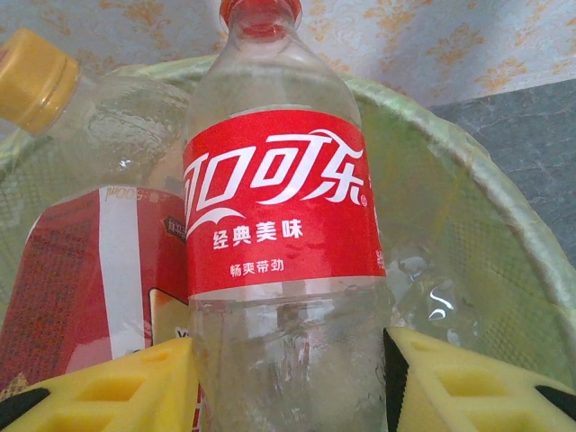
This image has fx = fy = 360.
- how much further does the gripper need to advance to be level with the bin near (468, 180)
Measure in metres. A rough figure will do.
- about 0.06 m
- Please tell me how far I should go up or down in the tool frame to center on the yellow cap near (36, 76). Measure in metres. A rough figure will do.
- 0.06 m up
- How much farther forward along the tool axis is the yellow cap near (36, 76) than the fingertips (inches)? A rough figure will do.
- about 2 in
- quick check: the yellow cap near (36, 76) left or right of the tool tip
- left
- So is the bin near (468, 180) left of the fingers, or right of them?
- right
